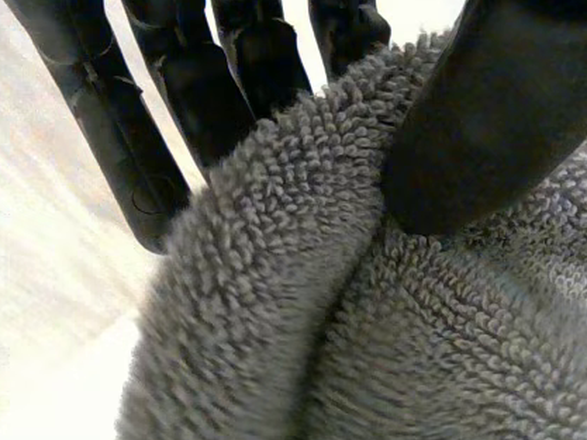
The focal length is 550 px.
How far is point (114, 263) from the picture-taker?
57.0cm

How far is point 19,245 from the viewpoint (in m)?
0.52

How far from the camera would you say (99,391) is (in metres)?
0.48

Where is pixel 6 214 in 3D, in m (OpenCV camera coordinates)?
(-0.259, -0.005, 0.515)

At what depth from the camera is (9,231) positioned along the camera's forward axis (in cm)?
51.6

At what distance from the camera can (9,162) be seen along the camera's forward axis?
518mm

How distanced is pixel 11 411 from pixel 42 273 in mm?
128

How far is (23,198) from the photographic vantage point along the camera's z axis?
0.52 meters

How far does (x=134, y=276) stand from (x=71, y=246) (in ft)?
0.23

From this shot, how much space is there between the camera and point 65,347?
0.54 metres

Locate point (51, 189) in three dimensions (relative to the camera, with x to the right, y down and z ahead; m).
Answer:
(-0.228, -0.029, 0.537)

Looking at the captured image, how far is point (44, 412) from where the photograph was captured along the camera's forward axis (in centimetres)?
49.7

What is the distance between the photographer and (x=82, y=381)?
515 mm

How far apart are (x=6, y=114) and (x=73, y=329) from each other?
0.688 ft

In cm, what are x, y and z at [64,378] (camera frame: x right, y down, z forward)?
(-21.9, 15.3, 53.7)
